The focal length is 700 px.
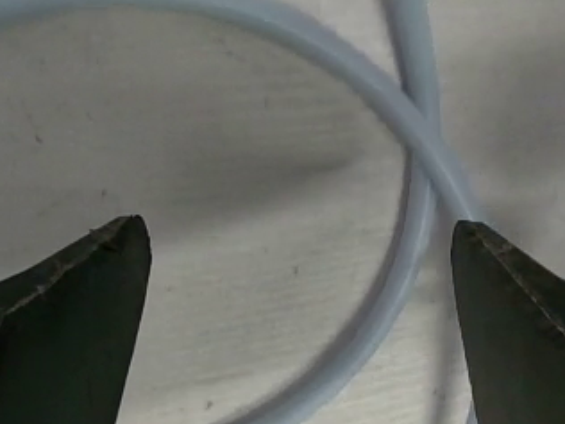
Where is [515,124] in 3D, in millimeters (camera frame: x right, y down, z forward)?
(61, -23, 179)

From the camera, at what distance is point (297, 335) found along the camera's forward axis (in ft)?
0.633

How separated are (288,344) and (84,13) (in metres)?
0.101

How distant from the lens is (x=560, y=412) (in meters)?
0.081

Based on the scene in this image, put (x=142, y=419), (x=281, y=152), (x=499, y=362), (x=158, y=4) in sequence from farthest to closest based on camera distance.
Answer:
(x=142, y=419) → (x=281, y=152) → (x=158, y=4) → (x=499, y=362)

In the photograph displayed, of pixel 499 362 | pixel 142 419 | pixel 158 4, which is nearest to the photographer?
pixel 499 362

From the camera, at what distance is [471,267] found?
128 millimetres

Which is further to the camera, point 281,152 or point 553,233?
point 553,233

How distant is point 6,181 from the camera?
15.3 cm

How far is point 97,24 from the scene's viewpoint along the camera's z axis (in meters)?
0.142

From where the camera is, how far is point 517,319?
9.8 cm

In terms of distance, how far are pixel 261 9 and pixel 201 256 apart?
0.062 meters

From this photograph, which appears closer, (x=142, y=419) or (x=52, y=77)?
(x=52, y=77)

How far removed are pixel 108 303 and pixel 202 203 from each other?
0.145 feet

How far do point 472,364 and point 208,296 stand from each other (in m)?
0.074

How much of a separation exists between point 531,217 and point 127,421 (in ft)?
0.403

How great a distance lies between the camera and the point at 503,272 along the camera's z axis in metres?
0.108

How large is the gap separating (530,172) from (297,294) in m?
0.071

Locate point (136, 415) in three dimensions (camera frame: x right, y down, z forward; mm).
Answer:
(-38, 53, 192)

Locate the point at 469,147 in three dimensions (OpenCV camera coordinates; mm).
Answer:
(48, -17, 179)

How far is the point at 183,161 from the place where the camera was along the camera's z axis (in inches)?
6.35

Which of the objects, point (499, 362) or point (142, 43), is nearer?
point (499, 362)

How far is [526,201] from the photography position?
0.191 meters
